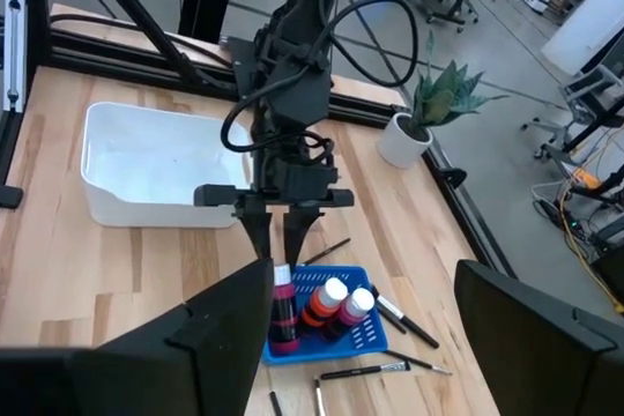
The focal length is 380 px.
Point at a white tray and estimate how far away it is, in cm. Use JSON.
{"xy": [154, 154], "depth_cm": 53.6}
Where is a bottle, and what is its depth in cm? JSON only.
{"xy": [357, 305], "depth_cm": 41.7}
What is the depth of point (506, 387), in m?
0.081
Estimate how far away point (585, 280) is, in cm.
254.1
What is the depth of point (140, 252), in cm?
45.1
